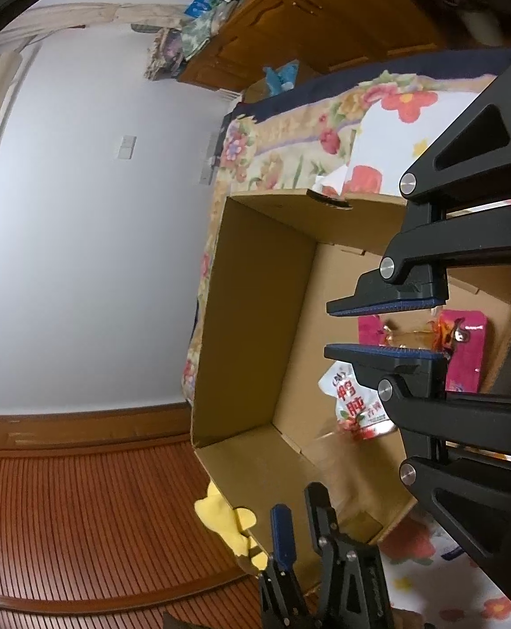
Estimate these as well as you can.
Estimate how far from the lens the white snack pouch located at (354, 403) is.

The white snack pouch located at (354, 403) sits about 0.247 m away.

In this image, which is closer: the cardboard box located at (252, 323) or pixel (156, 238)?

The cardboard box located at (252, 323) is closer.

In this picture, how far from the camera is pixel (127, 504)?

Its depth is about 0.733 m.

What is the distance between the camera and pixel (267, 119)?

Looks like 0.857 m.

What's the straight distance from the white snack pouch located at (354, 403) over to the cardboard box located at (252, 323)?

approx 0.137 m

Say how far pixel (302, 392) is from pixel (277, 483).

About 0.117 m.

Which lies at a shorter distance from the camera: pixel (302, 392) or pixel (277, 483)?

Pixel (277, 483), by the look of it.

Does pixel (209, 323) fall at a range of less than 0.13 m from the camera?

No

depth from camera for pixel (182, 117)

Maybe 1.498 m.

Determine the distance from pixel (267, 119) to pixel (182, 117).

My estimate is 1.051 m.

